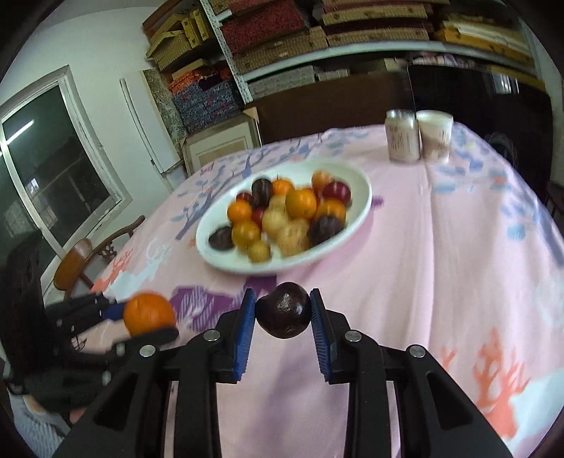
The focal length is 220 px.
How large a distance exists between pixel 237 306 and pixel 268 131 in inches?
45.78

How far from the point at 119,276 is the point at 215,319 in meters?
0.29

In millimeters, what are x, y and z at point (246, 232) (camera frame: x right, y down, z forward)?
(-45, -10, 262)

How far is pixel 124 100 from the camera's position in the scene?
931 mm

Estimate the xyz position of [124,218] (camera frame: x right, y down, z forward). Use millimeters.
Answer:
(-1009, -141, 1114)

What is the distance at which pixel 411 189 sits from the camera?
277 mm

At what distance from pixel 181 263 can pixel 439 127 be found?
487 mm

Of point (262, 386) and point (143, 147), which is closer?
point (262, 386)

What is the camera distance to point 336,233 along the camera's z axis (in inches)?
8.29

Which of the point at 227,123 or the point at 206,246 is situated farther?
the point at 227,123

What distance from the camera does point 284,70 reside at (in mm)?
969

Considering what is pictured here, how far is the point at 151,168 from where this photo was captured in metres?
1.25

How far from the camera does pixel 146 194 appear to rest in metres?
1.25

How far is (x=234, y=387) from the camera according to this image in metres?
0.16

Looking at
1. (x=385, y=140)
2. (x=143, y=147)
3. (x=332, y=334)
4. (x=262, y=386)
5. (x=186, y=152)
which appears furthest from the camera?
(x=186, y=152)

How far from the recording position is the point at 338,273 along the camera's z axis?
0.22 metres

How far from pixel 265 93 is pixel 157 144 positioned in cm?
83.0
